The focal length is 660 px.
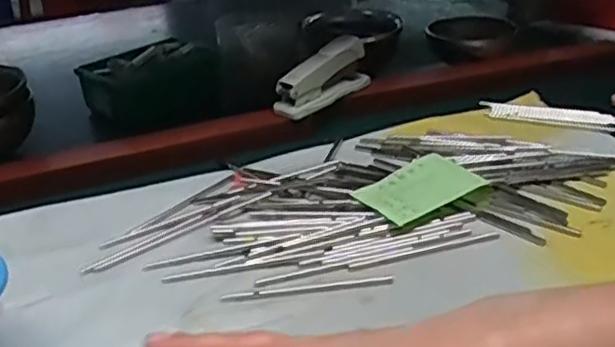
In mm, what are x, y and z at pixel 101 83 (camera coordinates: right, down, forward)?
(-221, -96, 704)

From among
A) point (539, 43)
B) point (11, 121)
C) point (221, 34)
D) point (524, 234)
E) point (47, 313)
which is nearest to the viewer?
point (47, 313)

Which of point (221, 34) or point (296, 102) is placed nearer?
point (296, 102)

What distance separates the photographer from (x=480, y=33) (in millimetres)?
773

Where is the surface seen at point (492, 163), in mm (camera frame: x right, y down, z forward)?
(157, -8, 562)

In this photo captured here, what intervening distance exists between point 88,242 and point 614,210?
1.342 ft

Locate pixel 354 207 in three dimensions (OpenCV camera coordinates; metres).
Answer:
(0.038, 0.027, 0.529)

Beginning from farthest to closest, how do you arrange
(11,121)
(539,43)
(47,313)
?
1. (539,43)
2. (11,121)
3. (47,313)

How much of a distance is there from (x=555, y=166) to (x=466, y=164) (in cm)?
7.8

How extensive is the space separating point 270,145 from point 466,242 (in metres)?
0.24

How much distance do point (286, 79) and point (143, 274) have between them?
258 mm

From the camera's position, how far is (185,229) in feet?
1.73

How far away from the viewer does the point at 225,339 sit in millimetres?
277

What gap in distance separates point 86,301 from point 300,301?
5.93 inches

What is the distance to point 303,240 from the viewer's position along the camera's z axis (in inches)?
19.67

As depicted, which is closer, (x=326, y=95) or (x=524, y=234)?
(x=524, y=234)

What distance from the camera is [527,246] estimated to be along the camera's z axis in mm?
484

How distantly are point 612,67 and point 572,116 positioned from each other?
13.0cm

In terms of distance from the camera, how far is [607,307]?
25.7 centimetres

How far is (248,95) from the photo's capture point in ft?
2.61

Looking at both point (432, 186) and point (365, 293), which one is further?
point (432, 186)

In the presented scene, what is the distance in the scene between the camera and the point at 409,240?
0.50 metres

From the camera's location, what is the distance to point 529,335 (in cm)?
24.8
